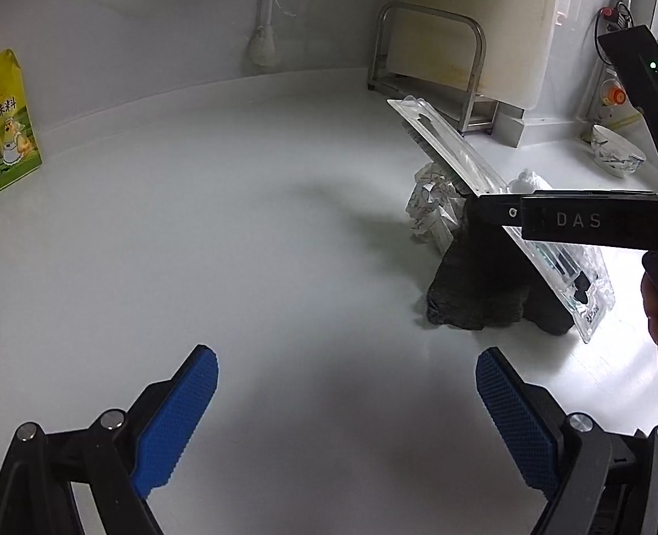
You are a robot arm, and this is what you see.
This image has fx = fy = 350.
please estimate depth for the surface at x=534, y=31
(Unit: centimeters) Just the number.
27.6
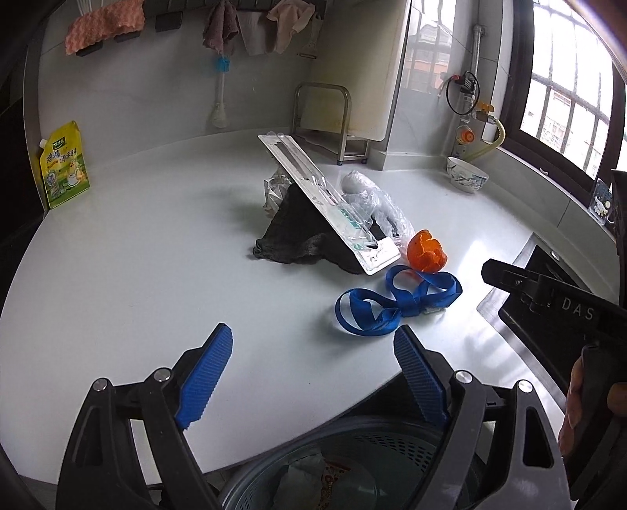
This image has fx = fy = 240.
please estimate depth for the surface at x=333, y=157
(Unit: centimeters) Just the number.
47.6
